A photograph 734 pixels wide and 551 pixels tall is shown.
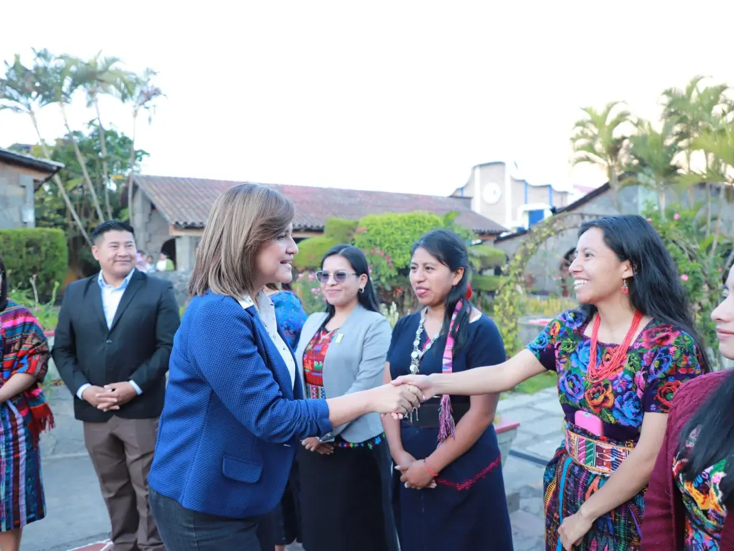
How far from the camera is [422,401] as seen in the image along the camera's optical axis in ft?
8.85

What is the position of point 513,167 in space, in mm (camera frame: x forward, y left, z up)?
(28415, -7387, 5427)

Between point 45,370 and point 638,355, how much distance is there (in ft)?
10.8

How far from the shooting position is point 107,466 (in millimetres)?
3438

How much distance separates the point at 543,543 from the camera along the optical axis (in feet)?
12.4

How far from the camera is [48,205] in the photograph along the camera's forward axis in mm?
20495

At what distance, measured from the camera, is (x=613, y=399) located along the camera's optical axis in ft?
6.63

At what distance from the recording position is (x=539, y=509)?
4.34 meters

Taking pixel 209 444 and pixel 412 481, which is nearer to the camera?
pixel 209 444

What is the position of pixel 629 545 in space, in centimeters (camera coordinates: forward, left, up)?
(201, -94, -96)

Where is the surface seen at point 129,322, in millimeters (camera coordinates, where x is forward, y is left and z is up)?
(3445, 1455, -289)

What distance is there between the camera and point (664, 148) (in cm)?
1426

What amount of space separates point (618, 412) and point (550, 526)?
0.61 metres

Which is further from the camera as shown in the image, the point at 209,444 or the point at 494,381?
the point at 494,381

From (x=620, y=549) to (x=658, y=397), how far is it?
0.57 m

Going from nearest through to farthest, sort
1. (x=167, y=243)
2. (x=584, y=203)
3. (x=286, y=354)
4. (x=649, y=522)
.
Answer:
1. (x=649, y=522)
2. (x=286, y=354)
3. (x=584, y=203)
4. (x=167, y=243)

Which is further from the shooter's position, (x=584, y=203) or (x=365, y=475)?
(x=584, y=203)

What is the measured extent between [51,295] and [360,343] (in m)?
11.3

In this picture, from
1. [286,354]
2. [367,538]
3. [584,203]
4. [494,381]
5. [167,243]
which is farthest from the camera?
[167,243]

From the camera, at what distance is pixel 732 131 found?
9.44 meters

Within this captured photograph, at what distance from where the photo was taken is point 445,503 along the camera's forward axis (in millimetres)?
2651

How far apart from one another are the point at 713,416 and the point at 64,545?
159 inches

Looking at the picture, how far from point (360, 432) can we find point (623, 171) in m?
15.3
